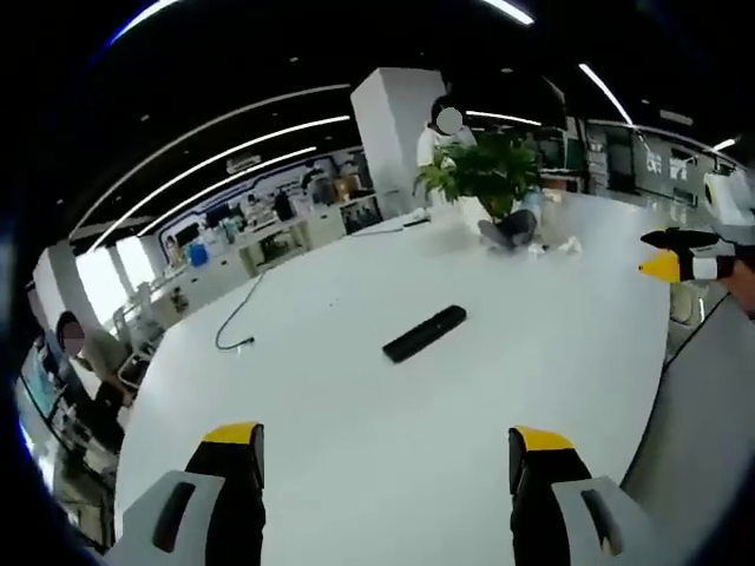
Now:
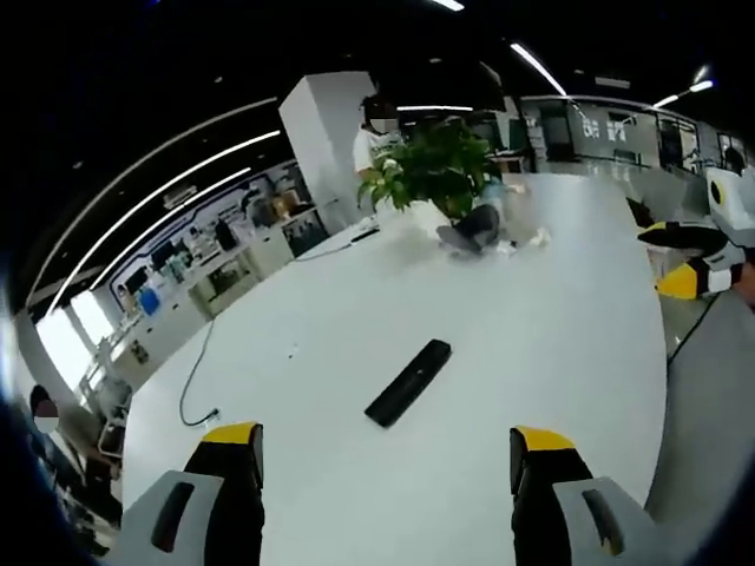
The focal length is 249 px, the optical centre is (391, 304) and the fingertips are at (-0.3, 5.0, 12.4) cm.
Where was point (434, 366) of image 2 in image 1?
[450, 324]
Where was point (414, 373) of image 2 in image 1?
[432, 326]
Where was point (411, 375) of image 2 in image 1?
[428, 327]
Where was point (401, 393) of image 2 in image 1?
[416, 339]
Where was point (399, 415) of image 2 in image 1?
[411, 355]
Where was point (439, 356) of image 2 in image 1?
[455, 318]
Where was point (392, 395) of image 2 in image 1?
[408, 340]
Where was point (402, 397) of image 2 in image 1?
[417, 343]
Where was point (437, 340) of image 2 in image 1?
[456, 306]
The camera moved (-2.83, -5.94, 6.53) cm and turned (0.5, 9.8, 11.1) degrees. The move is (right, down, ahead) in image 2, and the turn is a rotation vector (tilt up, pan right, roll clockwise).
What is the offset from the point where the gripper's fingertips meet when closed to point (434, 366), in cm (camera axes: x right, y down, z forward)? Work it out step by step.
In image 1: (450, 324)
Lens distortion: small
With the camera's turn undone = (450, 324) rotated by (-0.5, -9.8, -11.1) degrees = (409, 318)
Shift in y = 318 - 366 = -48 px
Pixels from centre = 318 - 304 = 14 px
Depth = (focal length × move down - pixels from centre × move ahead) / shift = (249 × (-5.94) - 14 × 6.53) / (-48) = (-1479.06 - 91.42) / (-48) = -1570.48 / (-48) = 32.7 cm
Right of the camera ≈ 5.8 cm
Down from the camera ≈ 8.4 cm
From the fingertips = (right, down, depth) - fingertips = (5.8, 8.4, 32.7) - (-0.3, 5.0, 12.4) = (6.1, 3.4, 20.3) cm
Between the fingers? no
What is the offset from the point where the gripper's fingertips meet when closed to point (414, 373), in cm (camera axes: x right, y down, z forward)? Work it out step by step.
In image 1: (432, 326)
Lens distortion: small
With the camera's turn undone = (432, 326) rotated by (-0.5, -9.8, -11.1) degrees = (393, 324)
Shift in y = 324 - 373 = -49 px
Pixels from centre = 324 - 304 = 20 px
Depth = (focal length × move down - pixels from centre × move ahead) / shift = (249 × (-5.94) - 20 × 6.53) / (-49) = (-1479.06 - 130.6) / (-49) = -1609.66 / (-49) = 32.9 cm
Right of the camera ≈ 3.1 cm
Down from the camera ≈ 9.4 cm
From the fingertips = (right, down, depth) - fingertips = (3.1, 9.4, 32.9) - (-0.3, 5.0, 12.4) = (3.4, 4.4, 20.5) cm
Between the fingers? no
